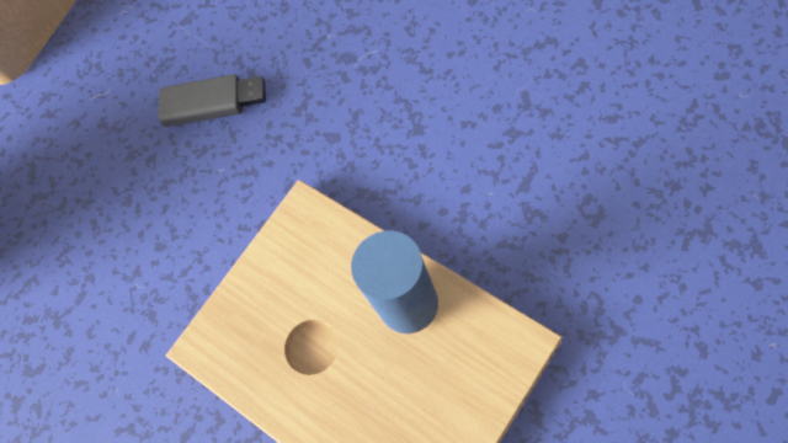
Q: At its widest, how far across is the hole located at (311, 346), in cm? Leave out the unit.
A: 2.1
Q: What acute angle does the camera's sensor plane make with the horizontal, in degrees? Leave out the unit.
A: 24
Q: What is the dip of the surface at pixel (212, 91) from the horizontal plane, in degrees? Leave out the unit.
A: 0
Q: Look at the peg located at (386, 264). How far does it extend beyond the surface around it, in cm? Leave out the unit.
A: 4.8
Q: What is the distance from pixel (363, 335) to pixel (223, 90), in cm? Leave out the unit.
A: 13.4
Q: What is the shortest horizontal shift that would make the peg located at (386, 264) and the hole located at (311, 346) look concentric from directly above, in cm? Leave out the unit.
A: 4.0
